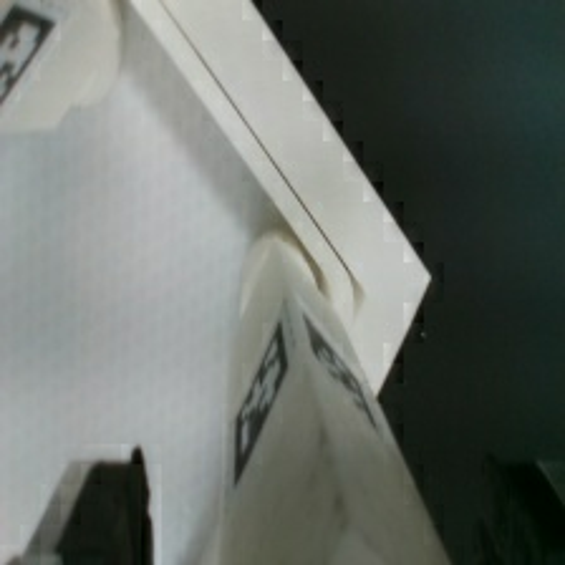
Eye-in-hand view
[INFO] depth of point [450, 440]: 21 centimetres.
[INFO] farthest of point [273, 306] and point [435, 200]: Point [435, 200].
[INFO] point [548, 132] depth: 20 centimetres.
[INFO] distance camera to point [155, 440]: 19 centimetres.
